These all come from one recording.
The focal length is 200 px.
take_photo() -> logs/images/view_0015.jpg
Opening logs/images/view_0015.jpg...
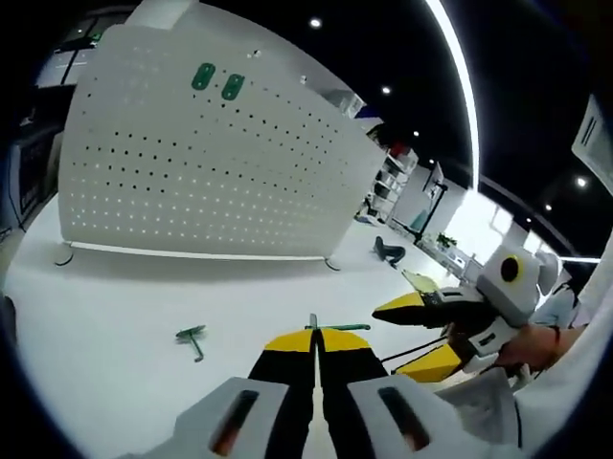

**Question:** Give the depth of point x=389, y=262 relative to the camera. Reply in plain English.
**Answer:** Estimated at 914 mm.

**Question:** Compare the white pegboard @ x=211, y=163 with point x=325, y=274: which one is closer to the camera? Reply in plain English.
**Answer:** Looks like the white pegboard @ x=211, y=163.

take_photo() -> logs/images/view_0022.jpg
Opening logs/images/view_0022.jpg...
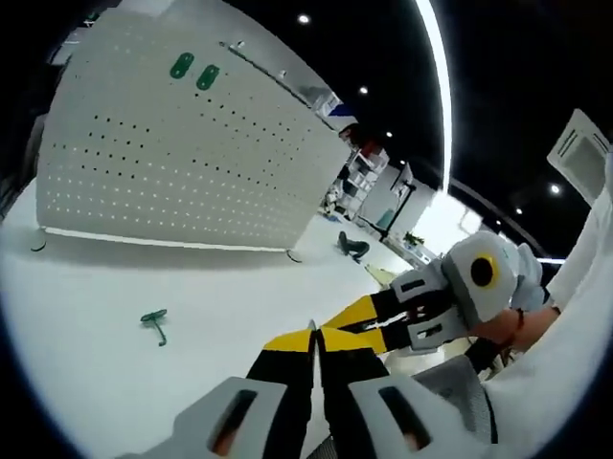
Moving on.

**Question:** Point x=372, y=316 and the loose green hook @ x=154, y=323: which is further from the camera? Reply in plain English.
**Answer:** It would be the loose green hook @ x=154, y=323.

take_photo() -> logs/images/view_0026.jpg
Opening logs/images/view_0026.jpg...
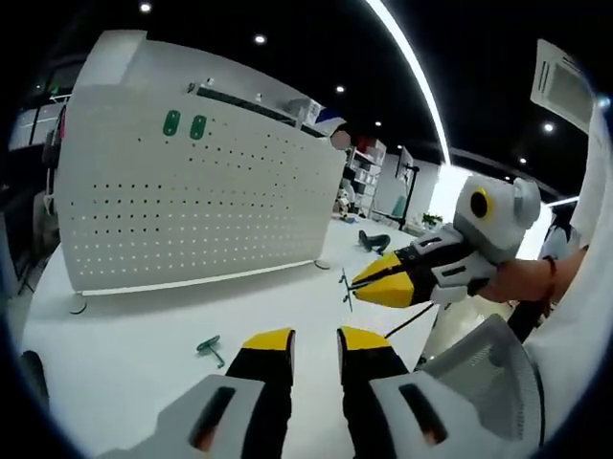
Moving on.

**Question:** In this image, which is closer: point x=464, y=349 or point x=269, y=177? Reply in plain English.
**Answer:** Point x=464, y=349 is the nearer one.

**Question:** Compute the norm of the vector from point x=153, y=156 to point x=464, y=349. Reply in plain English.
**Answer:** I'd say 589 mm.

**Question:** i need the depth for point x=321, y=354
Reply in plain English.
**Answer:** Point x=321, y=354 sits about 295 mm away.

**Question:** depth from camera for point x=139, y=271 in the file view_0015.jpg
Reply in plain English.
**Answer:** Roughly 241 mm from the viewpoint.

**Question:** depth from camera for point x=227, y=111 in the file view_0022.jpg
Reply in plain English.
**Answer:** Looks like 275 mm.

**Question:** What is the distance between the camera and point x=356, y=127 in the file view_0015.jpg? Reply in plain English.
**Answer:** Approximately 411 mm.

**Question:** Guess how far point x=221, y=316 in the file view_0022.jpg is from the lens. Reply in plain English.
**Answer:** 282 mm from the camera.

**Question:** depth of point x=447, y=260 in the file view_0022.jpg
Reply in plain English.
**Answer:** About 151 mm.

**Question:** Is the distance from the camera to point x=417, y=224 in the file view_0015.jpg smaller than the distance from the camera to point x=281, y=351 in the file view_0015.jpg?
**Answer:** No.

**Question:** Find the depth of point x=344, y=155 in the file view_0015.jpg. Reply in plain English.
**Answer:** The depth is 439 mm.

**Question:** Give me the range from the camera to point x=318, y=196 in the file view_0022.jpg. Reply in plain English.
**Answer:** Looks like 587 mm.

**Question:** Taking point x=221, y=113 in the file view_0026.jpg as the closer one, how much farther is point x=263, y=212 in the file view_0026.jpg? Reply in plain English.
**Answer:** Looks like 163 mm.

